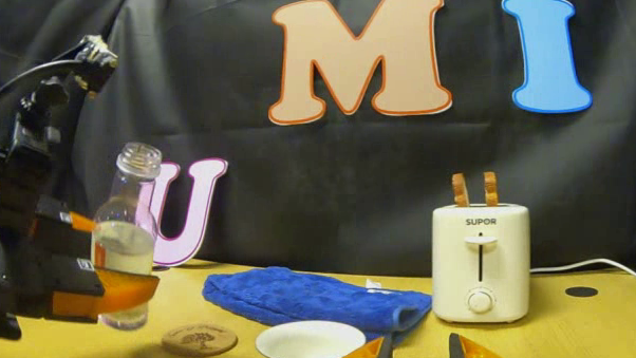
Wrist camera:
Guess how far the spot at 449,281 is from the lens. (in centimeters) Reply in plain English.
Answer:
As far as I can tell, the spot at 449,281 is 39.4 centimetres from the camera.
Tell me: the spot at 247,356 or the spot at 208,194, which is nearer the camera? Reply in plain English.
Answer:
Comparing how far the spot at 247,356 and the spot at 208,194 are from the camera, the nearer is the spot at 247,356.
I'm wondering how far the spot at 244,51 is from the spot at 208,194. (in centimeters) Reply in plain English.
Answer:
Taking depth into account, the spot at 208,194 and the spot at 244,51 are 40.5 centimetres apart.
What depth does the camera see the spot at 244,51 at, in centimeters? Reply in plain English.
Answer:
In camera coordinates, the spot at 244,51 has a depth of 80.5 centimetres.
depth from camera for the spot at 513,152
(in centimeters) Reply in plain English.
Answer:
From the viewpoint of this photo, the spot at 513,152 is 58.2 centimetres away.
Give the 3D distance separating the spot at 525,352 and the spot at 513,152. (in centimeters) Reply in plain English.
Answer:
Between the spot at 525,352 and the spot at 513,152, the distance is 45.5 centimetres.
